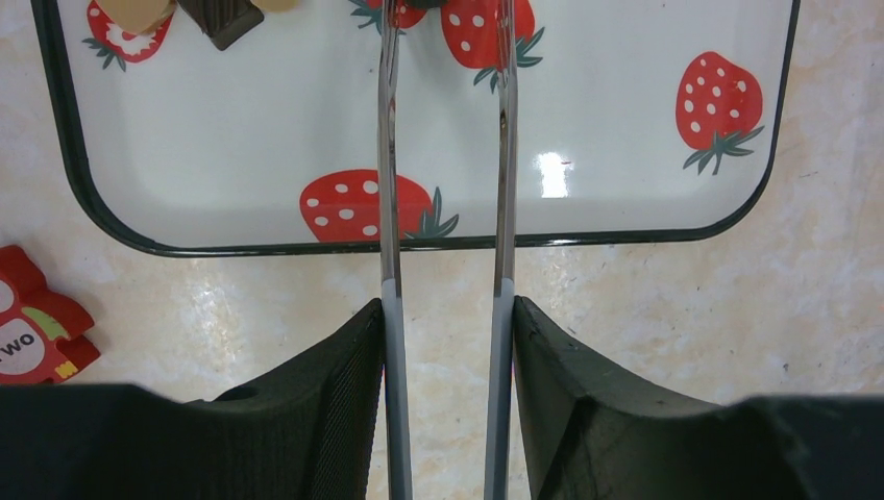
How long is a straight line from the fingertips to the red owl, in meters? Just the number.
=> 0.211
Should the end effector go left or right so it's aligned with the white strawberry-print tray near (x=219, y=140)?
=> left
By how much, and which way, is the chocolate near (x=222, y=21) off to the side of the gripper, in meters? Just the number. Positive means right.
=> -0.103
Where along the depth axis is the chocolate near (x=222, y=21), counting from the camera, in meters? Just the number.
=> 0.202
